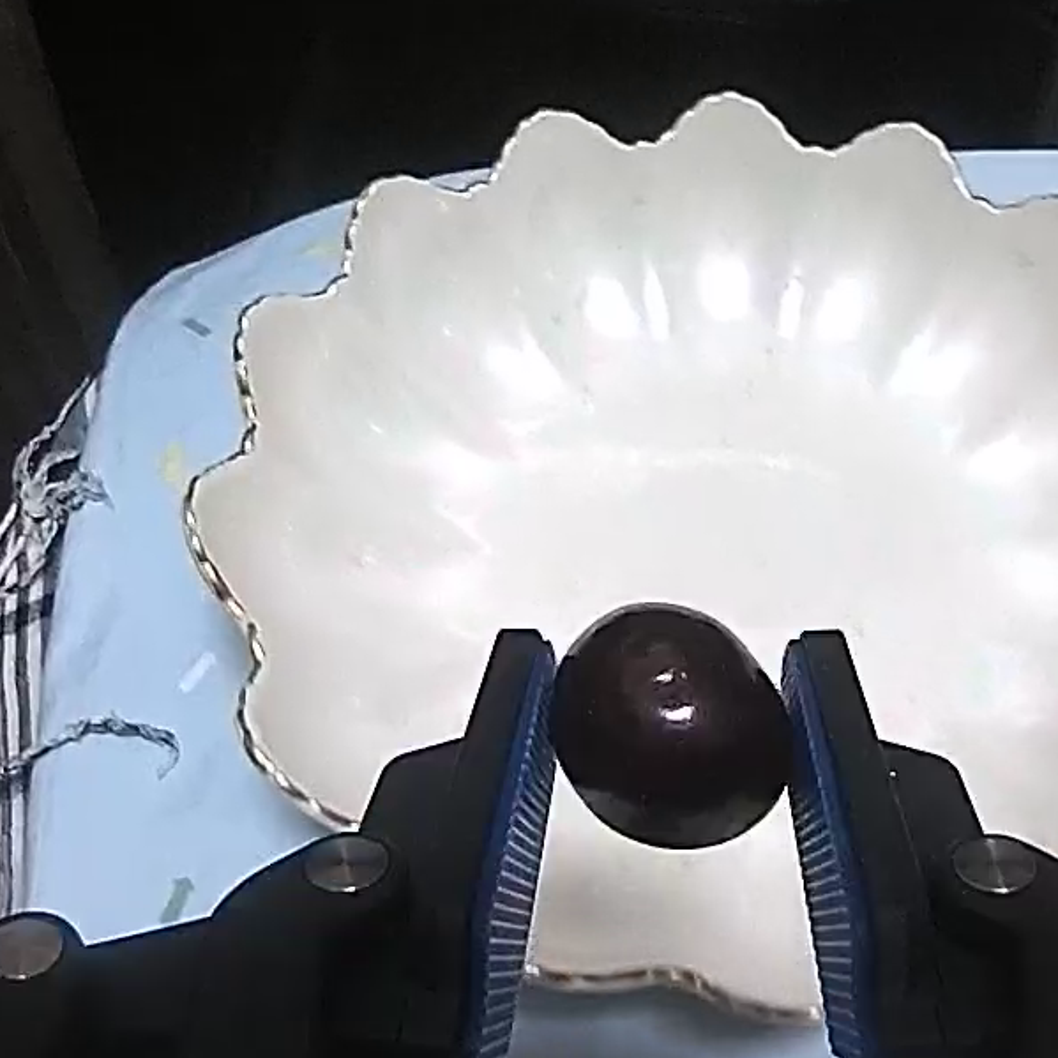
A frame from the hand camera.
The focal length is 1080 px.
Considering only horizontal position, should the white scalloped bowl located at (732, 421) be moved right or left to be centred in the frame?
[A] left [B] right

[A]

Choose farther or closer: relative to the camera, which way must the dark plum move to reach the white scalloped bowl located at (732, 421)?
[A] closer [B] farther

[B]

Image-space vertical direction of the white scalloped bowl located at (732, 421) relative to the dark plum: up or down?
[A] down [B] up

[B]

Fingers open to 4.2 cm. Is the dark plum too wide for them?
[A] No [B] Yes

[A]

